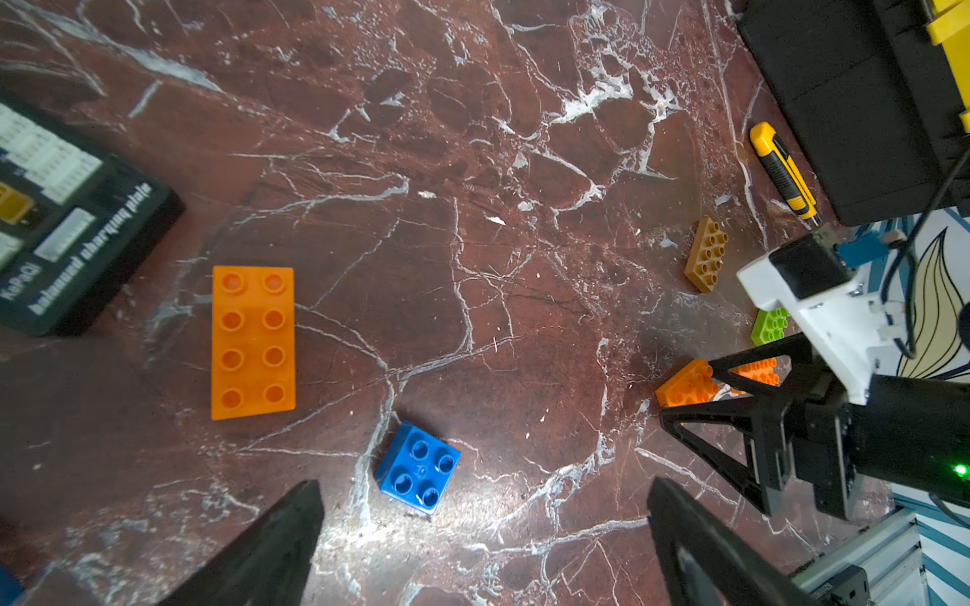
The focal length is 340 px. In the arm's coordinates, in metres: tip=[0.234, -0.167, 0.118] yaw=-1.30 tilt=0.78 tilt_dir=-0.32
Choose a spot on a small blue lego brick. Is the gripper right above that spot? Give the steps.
Small blue lego brick: pixel (416, 470)
Where the gripper would land: (394, 430)
Gap right in the image ≈ 0.009 m
Gap up in the image ≈ -0.017 m
Image right, in the arm's axes = (cos(yaw), sin(yaw)) = (cos(-1.30), sin(-1.30)) = (0.267, -0.964)
Image up, in the arm's axes = (-sin(yaw), cos(yaw)) = (0.964, 0.267)
Move = gap right · image right + gap up · image up = 0.009 · (0.267, -0.964) + (-0.017) · (0.964, 0.267) = (-0.014, -0.013) m
New position = tip + move = (0.234, -0.167) + (-0.014, -0.013) = (0.220, -0.180) m
Length of the move = √((-0.014)² + (-0.013)²) = 0.019 m
Lined up (within 0.02 m)? 0.019 < 0.02, so yes
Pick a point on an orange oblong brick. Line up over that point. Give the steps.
Orange oblong brick: pixel (692, 388)
Where the gripper would land: (394, 430)
Gap right in the image ≈ 0.250 m
Gap up in the image ≈ 0.012 m
Image right, in the arm's axes = (cos(yaw), sin(yaw)) = (cos(-1.30), sin(-1.30)) = (0.267, -0.964)
Image up, in the arm's axes = (-sin(yaw), cos(yaw)) = (0.964, 0.267)
Move = gap right · image right + gap up · image up = 0.250 · (0.267, -0.964) + 0.012 · (0.964, 0.267) = (0.078, -0.238) m
New position = tip + move = (0.234, -0.167) + (0.078, -0.238) = (0.312, -0.405) m
Length of the move = √(0.078² + (-0.238)²) = 0.250 m
Lined up before the move (within 0.02 m)? 0.250 ≥ 0.02, so no
